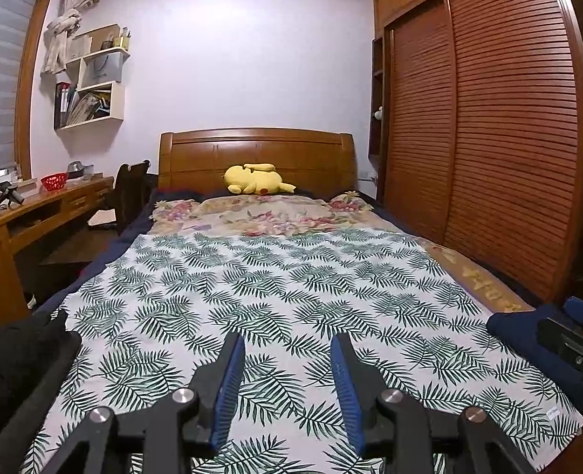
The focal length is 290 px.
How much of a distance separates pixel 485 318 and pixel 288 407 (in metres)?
0.566

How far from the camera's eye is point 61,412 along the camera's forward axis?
11.30 inches

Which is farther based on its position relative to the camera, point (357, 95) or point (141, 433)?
point (357, 95)

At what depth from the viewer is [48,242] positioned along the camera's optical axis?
1.154 metres

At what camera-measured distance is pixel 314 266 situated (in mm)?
931

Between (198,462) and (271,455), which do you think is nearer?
(198,462)

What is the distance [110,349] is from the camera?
47.8cm

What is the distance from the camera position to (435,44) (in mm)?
1124

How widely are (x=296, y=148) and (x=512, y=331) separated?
186.9cm

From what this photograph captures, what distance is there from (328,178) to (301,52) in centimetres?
107.4

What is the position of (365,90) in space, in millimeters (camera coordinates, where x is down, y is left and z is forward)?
(-1219, -602, 2096)

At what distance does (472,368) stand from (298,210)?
135.1cm

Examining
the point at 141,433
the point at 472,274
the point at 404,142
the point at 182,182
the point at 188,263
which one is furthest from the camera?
the point at 182,182

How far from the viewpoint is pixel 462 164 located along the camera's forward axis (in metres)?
1.102

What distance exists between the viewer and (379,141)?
2103mm

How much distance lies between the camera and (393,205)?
179.0cm

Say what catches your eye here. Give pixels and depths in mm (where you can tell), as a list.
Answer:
- yellow plush toy [255,178]: 1853 mm
- wooden headboard [257,153]: 2024 mm
- folded navy garment [538,349]
- floral blanket [257,216]: 1617 mm
- leaf-print sheet [271,283]: 826 mm
- chair [130,190]: 1376 mm

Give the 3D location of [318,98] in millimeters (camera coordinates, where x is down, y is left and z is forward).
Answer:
(-1101, -217, 2074)
